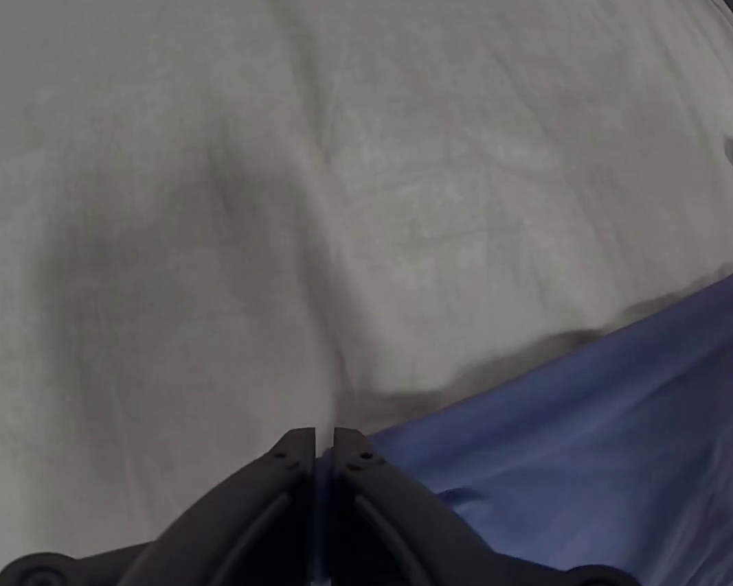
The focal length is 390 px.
Q1. depth of the point at (31, 221)
Report lengths in centimetres. A rough figure will do. Number only.
A1. 13

Q2. Distance of the point at (147, 112) from camera < 10 cm? Return a boolean.
A2. false

Q3. I'd like the distance from the camera to the point at (638, 190). Report lengths in centimetres. A rough figure will do. Number only.
A3. 20

Q4. Find the distance between the point at (299, 285) and the camera. Report lengths in centimetres. A rough figure will do. Number only.
A4. 14

Q5. Measure the straight-line distance from the point at (299, 285) to the point at (31, 221). Report lengths in centimetres. A rough figure will do. Number only.
A5. 13

Q6. Estimate how far from the lens the point at (472, 411) is. Report lengths in centimetres. A rough figure will do. Number only.
A6. 13

